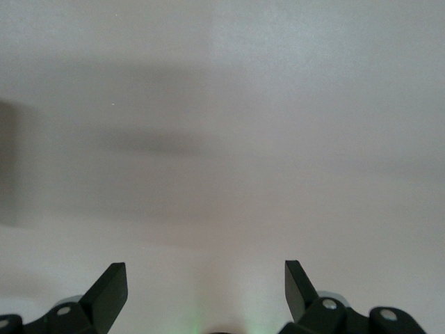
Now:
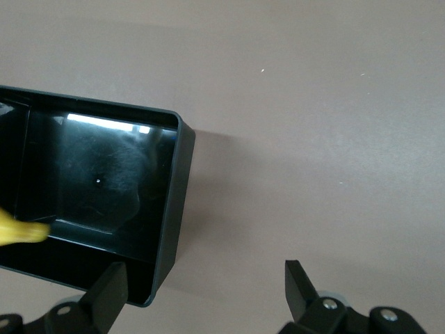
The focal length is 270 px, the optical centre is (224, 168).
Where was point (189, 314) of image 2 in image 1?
[29, 221]
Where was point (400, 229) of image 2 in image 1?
[166, 135]
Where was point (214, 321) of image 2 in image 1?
[50, 222]
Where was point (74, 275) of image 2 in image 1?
out of view
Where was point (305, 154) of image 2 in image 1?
[76, 80]
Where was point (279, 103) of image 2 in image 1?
[35, 30]
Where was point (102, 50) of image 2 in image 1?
out of view
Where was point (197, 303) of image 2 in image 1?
[32, 212]
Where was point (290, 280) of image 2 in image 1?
on the gripper
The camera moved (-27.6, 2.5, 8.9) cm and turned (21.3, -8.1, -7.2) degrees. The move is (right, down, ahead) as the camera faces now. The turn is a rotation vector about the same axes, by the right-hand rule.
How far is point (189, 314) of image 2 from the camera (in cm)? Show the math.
Same point in image 1: (29, 221)
Lens distortion: small
Corrected for the turn = (29, 221) rotated by (-21.3, 8.1, 7.2) degrees = (50, 302)
Disparity in x = 50 - 189 = -139 px
Pixels from centre = 50 - 224 = -174 px
Depth = (focal length * move right - pixels from centre * move ahead) / disparity = (270 * (-27.6) - (-174) * 8.9) / (-139) = (-7452 - (-1548.6)) / (-139) = -5903.4 / (-139) = 42.5 cm
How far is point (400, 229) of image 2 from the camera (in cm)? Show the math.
Same point in image 1: (166, 135)
Lens distortion: small
Corrected for the turn = (166, 135) rotated by (-21.3, 8.1, 7.2) degrees = (203, 232)
Disparity in x = 203 - 400 = -197 px
Pixels from centre = 203 - 224 = -21 px
Depth = (focal length * move right - pixels from centre * move ahead) / disparity = (270 * (-27.6) - (-21) * 8.9) / (-197) = (-7452 - (-186.9)) / (-197) = -7265.1 / (-197) = 36.9 cm
